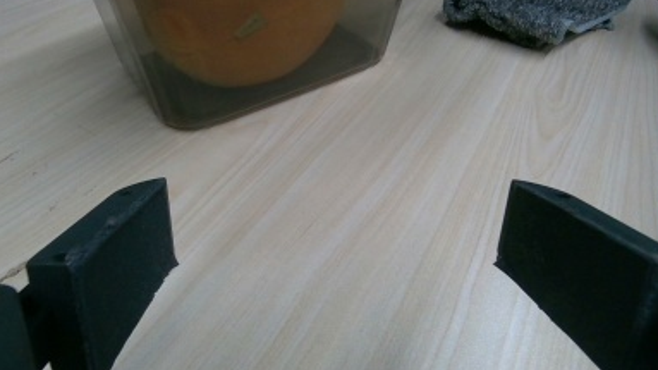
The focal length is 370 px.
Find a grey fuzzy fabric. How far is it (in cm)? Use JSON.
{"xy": [536, 6], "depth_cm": 33.4}
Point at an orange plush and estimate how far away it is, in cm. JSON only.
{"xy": [239, 19], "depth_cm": 21.1}
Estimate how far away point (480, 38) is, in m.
0.351
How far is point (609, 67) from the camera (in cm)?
32.0
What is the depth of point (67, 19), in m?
0.359
